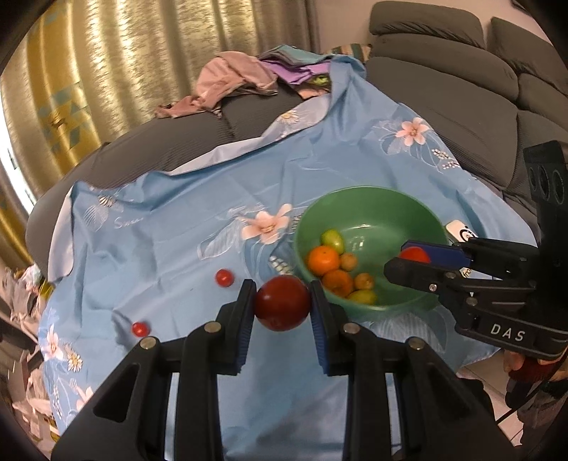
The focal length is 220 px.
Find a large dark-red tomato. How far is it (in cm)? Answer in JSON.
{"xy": [282, 303], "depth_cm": 10.3}
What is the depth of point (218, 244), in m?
0.353
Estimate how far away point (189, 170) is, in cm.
52.3
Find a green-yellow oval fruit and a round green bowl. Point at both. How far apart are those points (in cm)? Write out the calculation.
Green-yellow oval fruit: pixel (333, 240), depth ≈ 32.2 cm
Round green bowl: pixel (373, 212), depth ≈ 33.7 cm
Gap across the image ≈ 8.6 cm
Depth gap = 33.7 - 32.2 = 1.5 cm
Straight-line distance = √(gap across the image² + depth gap²) = √(8.6² + 1.5²) = 8.7 cm
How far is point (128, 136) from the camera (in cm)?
47.3
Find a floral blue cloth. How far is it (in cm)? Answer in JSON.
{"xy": [170, 248], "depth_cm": 37.7}
